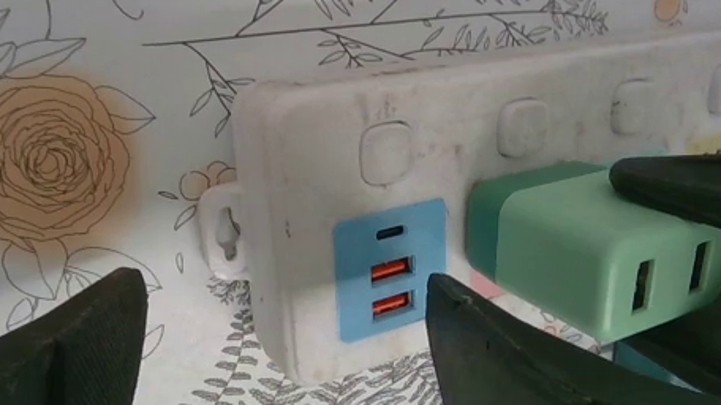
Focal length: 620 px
### To carry something from the white power strip over to the teal plug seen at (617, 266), which direction in the camera image does the arm travel, right or left?
Right

### Does nudging the white power strip on its left side, as the camera sees it, move it farther or closer, relative to the teal plug?
Closer

### Suppose the image is mirrored top-to-bottom; is the white power strip then positioned lower in it than the teal plug?
Yes

